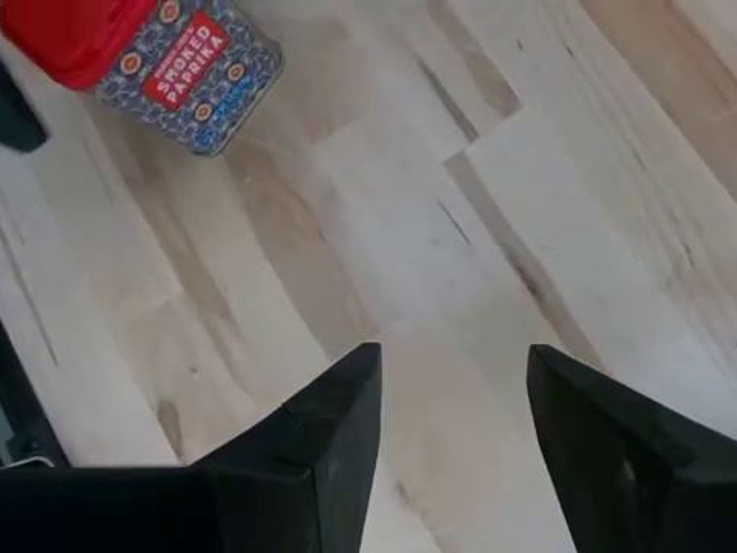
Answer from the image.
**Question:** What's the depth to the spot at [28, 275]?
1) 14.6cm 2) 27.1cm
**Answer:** 2

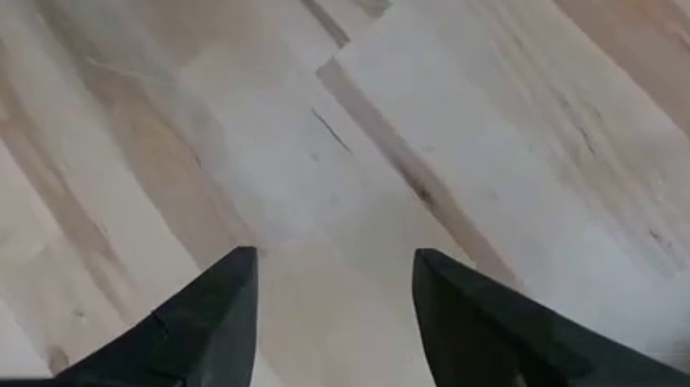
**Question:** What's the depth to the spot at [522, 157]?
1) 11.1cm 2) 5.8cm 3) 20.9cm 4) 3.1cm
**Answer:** 3

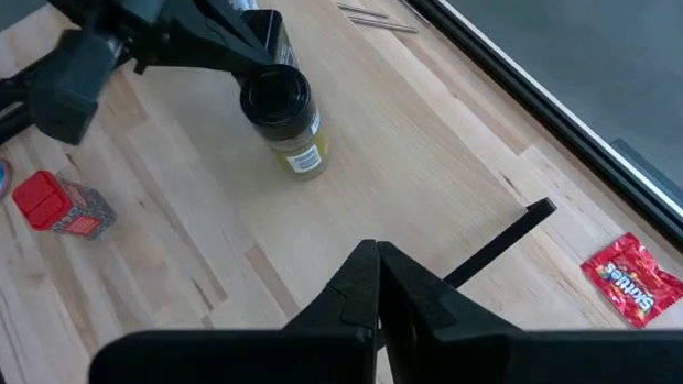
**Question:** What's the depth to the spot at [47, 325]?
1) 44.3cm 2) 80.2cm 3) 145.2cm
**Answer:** 1

